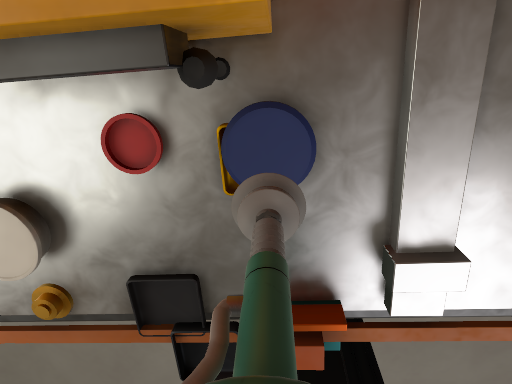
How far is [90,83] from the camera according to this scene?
0.424 m

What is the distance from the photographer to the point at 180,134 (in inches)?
17.35

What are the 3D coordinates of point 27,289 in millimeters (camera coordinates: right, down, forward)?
(-403, 172, 559)

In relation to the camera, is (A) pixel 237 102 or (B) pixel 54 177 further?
(B) pixel 54 177

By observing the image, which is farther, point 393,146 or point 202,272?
point 202,272

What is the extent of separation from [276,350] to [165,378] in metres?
2.044

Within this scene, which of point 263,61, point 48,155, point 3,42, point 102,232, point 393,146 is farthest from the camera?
point 102,232

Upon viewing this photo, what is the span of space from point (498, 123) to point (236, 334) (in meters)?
0.498

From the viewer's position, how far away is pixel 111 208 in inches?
19.28

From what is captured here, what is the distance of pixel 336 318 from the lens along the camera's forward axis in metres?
0.482

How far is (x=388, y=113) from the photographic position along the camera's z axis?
413 mm

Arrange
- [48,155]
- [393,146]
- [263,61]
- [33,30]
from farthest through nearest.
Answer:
[48,155]
[393,146]
[263,61]
[33,30]

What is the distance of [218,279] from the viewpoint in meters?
0.525

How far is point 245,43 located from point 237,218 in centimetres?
29.4

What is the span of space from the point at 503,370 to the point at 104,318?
194.2 cm

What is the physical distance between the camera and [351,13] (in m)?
0.375

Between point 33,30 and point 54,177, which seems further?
point 54,177

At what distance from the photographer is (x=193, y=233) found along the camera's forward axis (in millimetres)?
496

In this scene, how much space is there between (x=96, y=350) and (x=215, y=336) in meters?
2.033

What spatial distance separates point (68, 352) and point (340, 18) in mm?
2106

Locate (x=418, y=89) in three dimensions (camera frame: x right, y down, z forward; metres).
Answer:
(0.191, -0.121, 0.372)

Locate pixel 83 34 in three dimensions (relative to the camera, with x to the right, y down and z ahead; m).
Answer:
(-0.133, -0.121, 0.244)

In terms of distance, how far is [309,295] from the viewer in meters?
0.524
